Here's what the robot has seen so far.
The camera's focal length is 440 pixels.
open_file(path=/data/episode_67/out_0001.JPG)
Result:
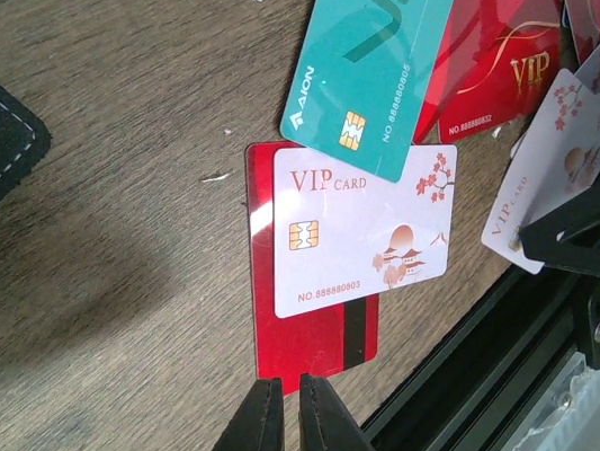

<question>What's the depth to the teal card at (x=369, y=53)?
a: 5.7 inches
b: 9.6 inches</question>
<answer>a</answer>
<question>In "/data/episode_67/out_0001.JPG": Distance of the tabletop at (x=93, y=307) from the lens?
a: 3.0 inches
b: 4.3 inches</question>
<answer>b</answer>
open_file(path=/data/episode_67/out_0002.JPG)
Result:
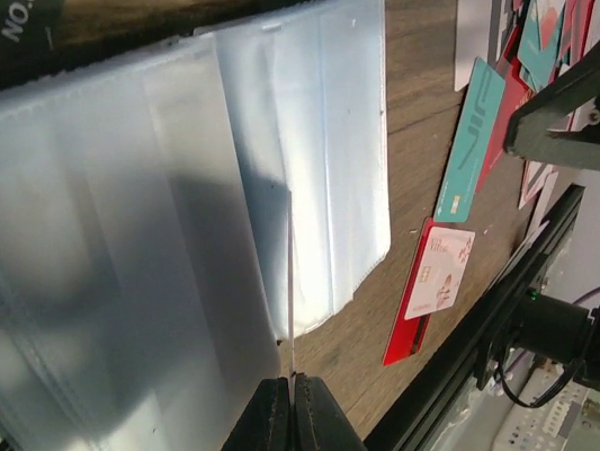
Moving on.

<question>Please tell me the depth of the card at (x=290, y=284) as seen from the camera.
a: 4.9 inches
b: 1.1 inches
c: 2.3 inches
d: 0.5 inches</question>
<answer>a</answer>
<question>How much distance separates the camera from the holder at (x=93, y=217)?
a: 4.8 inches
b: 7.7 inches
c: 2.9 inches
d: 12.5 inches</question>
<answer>c</answer>
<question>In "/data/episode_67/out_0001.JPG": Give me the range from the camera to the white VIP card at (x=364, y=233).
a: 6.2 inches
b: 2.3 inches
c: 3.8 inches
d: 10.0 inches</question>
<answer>a</answer>
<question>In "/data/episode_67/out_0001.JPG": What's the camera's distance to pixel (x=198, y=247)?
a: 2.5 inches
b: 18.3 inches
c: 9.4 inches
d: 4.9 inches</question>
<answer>d</answer>
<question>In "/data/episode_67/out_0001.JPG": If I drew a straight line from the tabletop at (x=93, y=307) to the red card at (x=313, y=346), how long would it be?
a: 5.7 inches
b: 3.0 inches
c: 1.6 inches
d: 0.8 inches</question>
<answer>b</answer>
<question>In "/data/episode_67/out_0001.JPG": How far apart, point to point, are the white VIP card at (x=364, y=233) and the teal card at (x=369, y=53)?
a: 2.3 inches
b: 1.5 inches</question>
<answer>a</answer>
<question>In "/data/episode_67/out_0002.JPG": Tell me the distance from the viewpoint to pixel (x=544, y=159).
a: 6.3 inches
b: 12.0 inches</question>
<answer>a</answer>
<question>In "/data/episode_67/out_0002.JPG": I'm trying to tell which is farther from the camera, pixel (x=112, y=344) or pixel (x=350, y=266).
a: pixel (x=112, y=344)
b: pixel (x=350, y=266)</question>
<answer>b</answer>
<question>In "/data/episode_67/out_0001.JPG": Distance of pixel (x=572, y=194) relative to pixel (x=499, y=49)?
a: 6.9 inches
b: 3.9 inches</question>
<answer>b</answer>
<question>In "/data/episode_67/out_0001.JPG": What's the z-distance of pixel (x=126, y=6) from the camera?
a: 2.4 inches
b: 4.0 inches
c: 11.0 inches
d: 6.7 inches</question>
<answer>b</answer>
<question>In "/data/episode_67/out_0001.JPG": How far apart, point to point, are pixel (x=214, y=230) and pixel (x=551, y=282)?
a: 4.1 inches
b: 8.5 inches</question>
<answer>b</answer>
